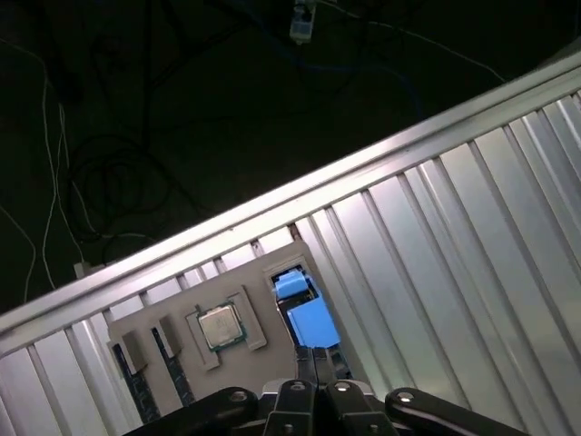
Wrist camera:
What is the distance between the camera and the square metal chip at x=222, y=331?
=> 32.8 centimetres
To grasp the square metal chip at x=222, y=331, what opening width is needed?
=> 3.4 centimetres
